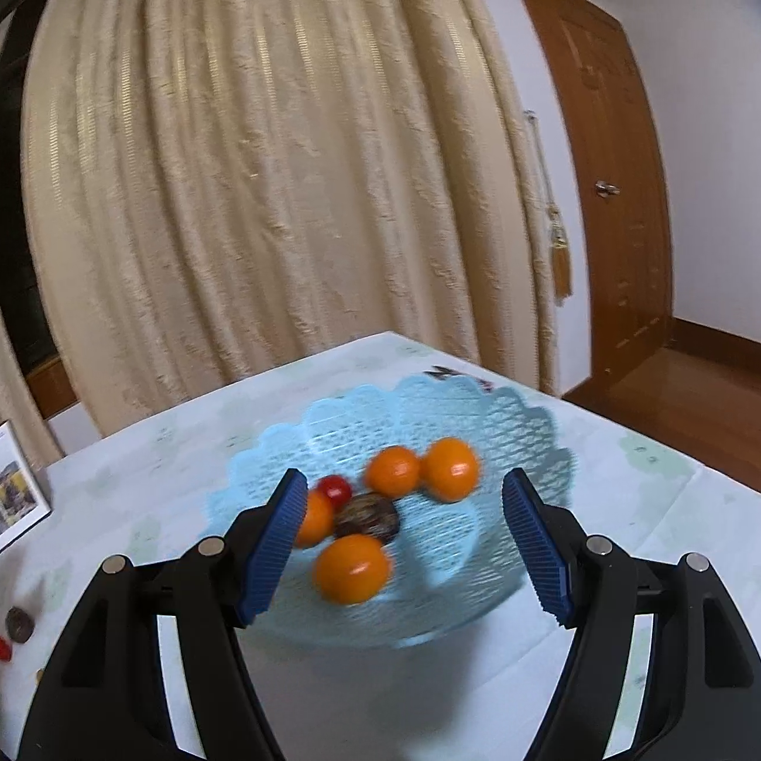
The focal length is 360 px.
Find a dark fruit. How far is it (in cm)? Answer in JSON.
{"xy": [368, 513], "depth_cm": 20.0}
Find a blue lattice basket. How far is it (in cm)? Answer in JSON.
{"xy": [456, 558], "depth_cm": 18.7}
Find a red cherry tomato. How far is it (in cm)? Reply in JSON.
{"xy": [335, 487], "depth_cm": 23.3}
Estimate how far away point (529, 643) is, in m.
0.130
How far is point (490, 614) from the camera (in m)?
0.151
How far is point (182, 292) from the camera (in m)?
0.631
